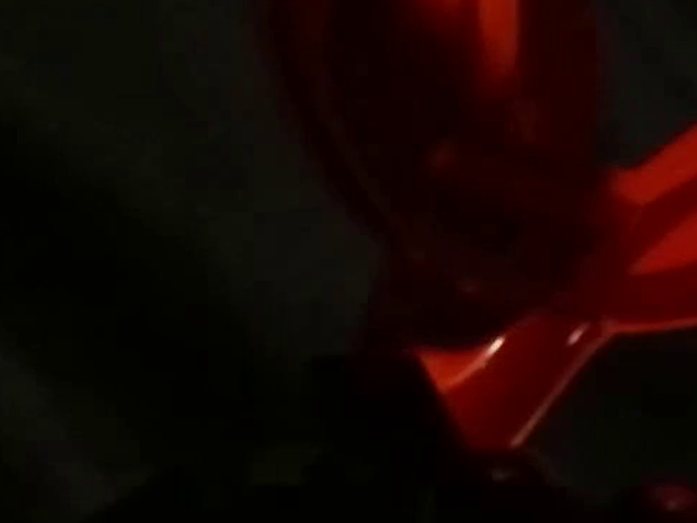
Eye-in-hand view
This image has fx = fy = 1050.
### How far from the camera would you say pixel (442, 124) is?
about 14.5 cm

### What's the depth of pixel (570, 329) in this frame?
about 16.3 cm

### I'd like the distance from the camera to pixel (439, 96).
about 14.3 cm

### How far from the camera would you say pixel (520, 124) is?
about 14.8 cm

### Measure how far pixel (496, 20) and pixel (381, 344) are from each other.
about 4.9 cm

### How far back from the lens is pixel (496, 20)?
about 14.1 cm

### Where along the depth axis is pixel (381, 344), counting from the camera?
about 15.9 cm

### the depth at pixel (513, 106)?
about 14.7 cm

